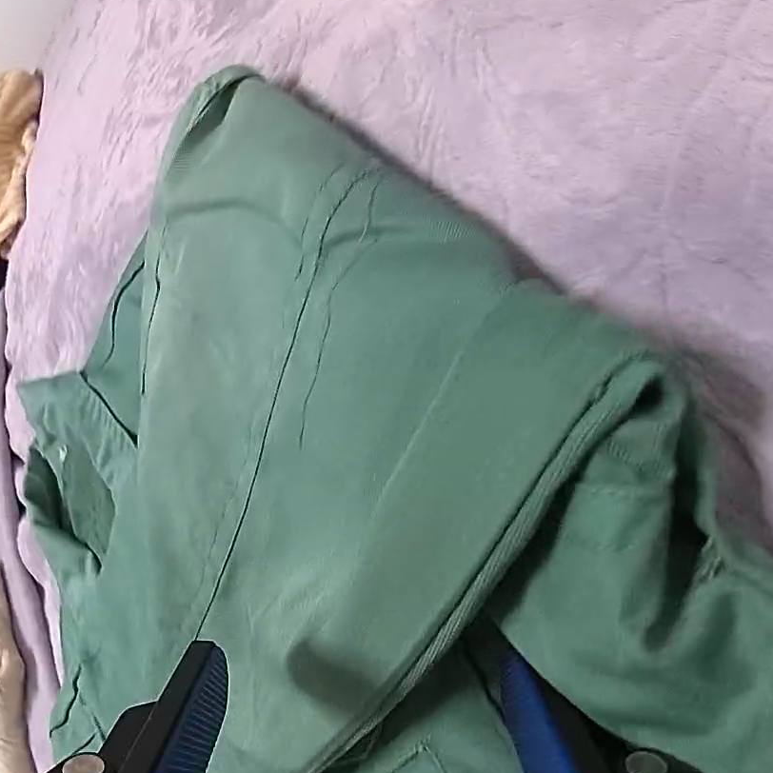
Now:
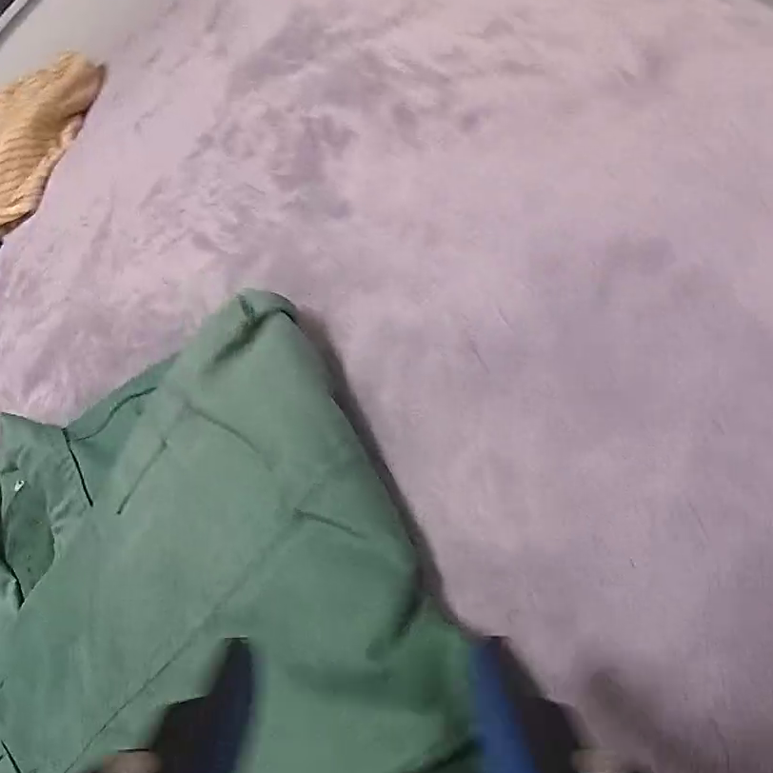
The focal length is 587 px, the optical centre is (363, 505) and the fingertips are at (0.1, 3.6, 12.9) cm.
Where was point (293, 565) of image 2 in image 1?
[338, 314]
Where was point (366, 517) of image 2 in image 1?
[407, 209]
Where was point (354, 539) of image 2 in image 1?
[400, 236]
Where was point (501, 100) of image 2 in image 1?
out of view
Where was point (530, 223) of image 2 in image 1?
out of view
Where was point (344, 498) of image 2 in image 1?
[372, 199]
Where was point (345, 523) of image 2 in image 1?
[382, 224]
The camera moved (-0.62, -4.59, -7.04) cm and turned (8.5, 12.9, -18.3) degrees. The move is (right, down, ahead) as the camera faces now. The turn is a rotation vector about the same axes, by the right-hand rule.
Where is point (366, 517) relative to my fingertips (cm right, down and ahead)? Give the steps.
Same point in image 1: (407, 209)
Lens distortion: noticeable, but triangulation still works here
Corrected for the turn = (407, 209) rotated by (-8.5, -12.9, 18.3) degrees = (350, 318)
Shift in y = 318 - 517 = -199 px
Pixels from centre = 318 - 505 = -187 px
Depth = (focal length × move down - pixels from centre × move ahead) / shift = (587 × (-4.59) - (-187) × (-7.04)) / (-199) = (-2694.33 - 1316.48) / (-199) = -4010.81 / (-199) = 20.2 cm
Right of the camera = (x - centre x) × depth / focal length = (366 - 363) × 20.2 / 587 = 0.1 cm
Down from the camera = (y - centre y) × depth / focal length = (517 - 505) × 20.2 / 587 = 0.4 cm
Offset = (right, down, depth) - fingertips = (0.1, 0.4, 20.2) - (0.1, 3.6, 12.9) = (0.0, -3.2, 7.3) cm
Would closing now pinch that exact spot? no
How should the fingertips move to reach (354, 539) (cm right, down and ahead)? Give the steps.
Same point in image 1: (400, 236)
Lens distortion: noticeable, but triangulation still works here
Corrected for the turn = (400, 236) rotated by (-8.5, -12.9, 18.3) degrees = (336, 338)
Shift in y = 338 - 539 = -201 px
Pixels from centre = 338 - 505 = -167 px
Depth = (focal length × move down - pixels from centre × move ahead) / shift = (587 × (-4.59) - (-167) × (-7.04)) / (-201) = (-2694.33 - 1175.68) / (-201) = -3870.01 / (-201) = 19.3 cm
Right of the camera = (x - centre x) × depth / focal length = (354 - 363) × 19.3 / 587 = -0.3 cm
Down from the camera = (y - centre y) × depth / focal length = (539 - 505) × 19.3 / 587 = 1.1 cm
Offset = (right, down, depth) - fingertips = (-0.3, 1.1, 19.3) - (0.1, 3.6, 12.9) = (-0.4, -2.5, 6.4) cm
Would closing now pinch that exact spot? no
